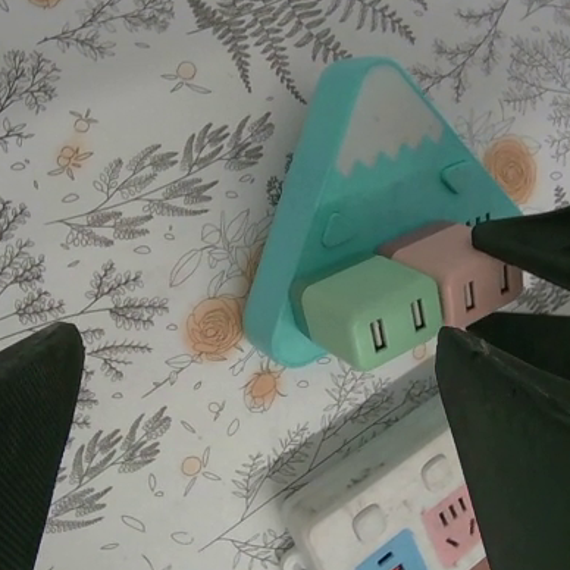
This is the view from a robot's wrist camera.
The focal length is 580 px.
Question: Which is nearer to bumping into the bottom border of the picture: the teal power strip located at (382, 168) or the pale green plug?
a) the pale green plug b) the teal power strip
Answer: a) the pale green plug

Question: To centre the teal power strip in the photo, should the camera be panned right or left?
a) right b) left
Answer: a) right

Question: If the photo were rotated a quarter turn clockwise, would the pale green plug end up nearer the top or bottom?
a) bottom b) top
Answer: a) bottom

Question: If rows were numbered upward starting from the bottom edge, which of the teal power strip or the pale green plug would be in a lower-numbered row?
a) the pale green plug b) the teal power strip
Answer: a) the pale green plug

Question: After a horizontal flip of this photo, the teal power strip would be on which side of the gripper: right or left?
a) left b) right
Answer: a) left

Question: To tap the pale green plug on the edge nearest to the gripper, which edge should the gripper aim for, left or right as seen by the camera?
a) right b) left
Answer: b) left

